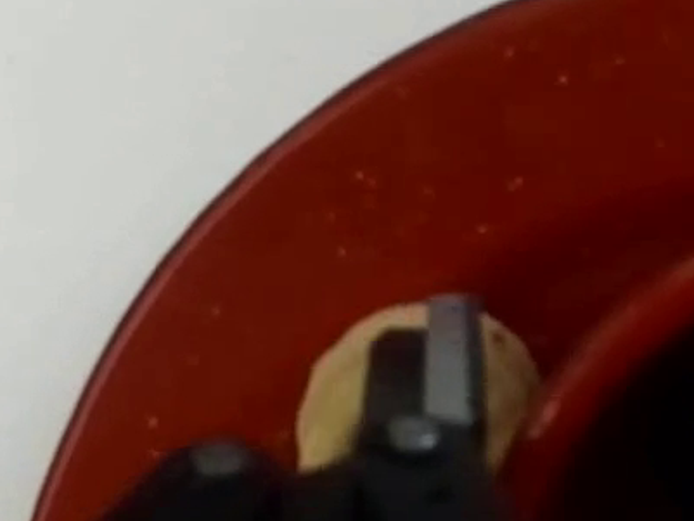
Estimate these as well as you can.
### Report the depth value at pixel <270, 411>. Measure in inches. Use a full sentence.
Pixel <270, 411> appears at a camera distance of 7.8 inches.

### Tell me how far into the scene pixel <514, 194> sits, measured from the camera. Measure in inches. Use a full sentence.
The range from the camera to pixel <514, 194> is 7.3 inches.

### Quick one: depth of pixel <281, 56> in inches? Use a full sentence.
The camera depth at pixel <281, 56> is 8.6 inches.

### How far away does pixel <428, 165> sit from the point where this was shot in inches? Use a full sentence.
Pixel <428, 165> lies at roughly 7.4 inches from the camera.

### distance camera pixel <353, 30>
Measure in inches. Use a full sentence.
Pixel <353, 30> appears at a camera distance of 8.5 inches.

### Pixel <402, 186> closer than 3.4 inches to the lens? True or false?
false

